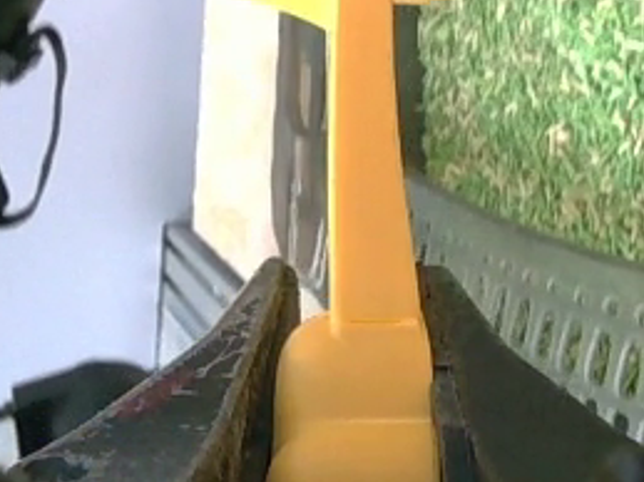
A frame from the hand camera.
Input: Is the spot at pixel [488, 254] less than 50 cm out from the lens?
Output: yes
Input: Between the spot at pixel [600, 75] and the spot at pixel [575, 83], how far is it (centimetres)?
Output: around 2.0 cm
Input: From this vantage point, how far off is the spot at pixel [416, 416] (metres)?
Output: around 0.099 m
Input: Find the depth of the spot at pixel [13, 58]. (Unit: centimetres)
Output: around 31.6 cm
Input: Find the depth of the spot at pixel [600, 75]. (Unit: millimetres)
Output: around 257 mm
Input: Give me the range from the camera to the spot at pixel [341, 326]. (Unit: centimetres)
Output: around 10.8 cm
